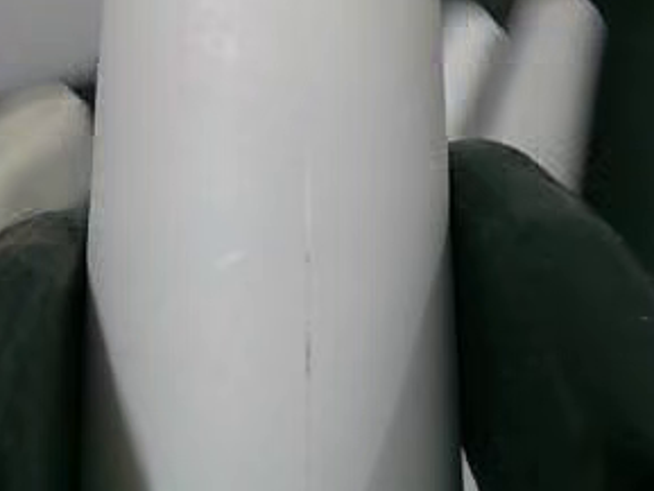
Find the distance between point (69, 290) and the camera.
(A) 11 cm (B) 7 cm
(B)
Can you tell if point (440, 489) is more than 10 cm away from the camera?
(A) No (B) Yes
(A)
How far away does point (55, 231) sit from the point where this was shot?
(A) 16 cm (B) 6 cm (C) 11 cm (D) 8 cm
(D)
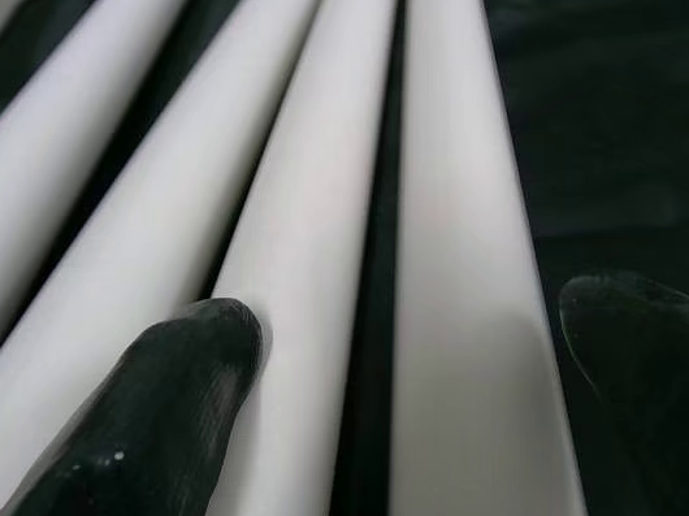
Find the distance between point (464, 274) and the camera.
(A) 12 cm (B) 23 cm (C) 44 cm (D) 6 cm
(A)
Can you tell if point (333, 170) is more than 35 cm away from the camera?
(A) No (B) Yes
(A)
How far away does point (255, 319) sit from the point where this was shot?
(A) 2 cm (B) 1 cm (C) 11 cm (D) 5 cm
(C)
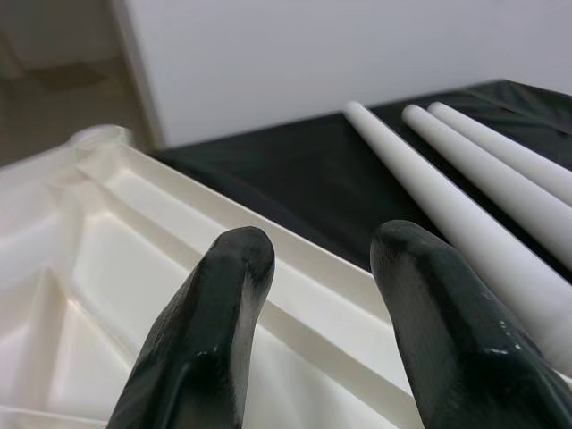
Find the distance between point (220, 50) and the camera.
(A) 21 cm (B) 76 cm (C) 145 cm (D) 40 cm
(D)
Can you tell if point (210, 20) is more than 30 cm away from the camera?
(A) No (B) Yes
(B)
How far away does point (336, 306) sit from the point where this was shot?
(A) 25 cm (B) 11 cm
(A)
